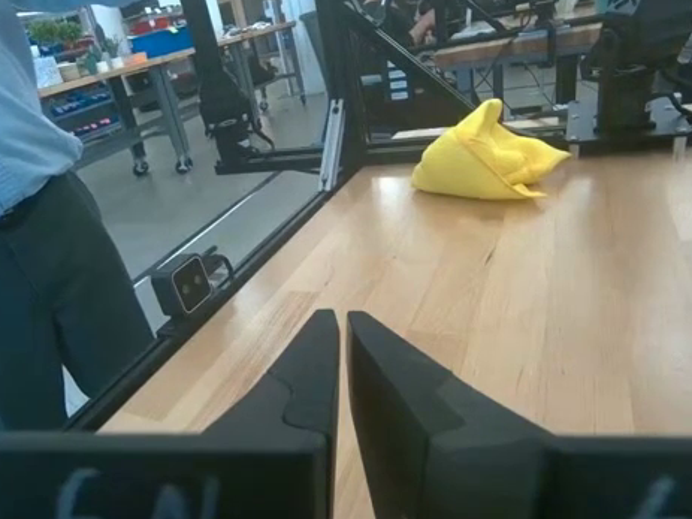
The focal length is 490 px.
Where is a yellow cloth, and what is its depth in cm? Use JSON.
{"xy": [483, 162], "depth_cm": 54.7}
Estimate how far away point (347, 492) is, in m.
0.269
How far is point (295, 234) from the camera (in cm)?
60.8
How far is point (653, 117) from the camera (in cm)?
62.3
